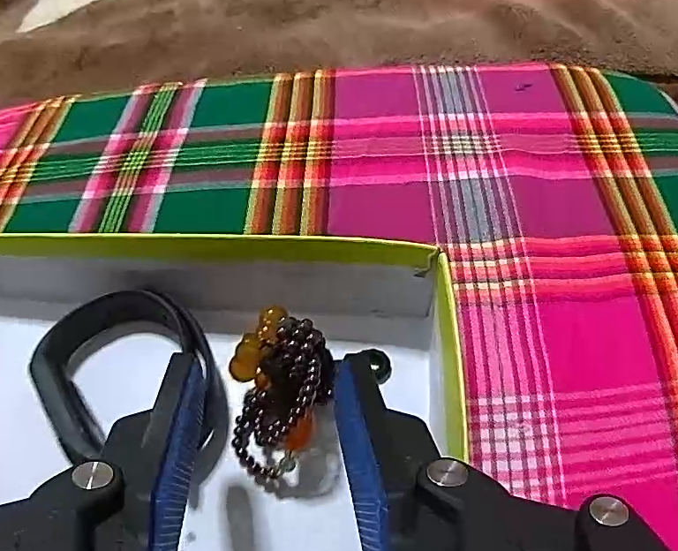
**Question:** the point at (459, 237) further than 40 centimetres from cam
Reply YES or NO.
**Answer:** NO.

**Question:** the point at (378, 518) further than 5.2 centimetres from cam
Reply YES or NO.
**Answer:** YES.

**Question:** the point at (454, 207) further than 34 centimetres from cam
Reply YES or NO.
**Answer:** NO.

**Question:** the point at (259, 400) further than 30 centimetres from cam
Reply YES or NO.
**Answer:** NO.

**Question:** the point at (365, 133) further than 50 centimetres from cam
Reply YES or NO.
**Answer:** NO.

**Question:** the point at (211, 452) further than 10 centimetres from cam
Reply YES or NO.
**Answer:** YES.

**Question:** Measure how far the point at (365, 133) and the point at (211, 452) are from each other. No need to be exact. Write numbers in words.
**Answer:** Fifteen centimetres.

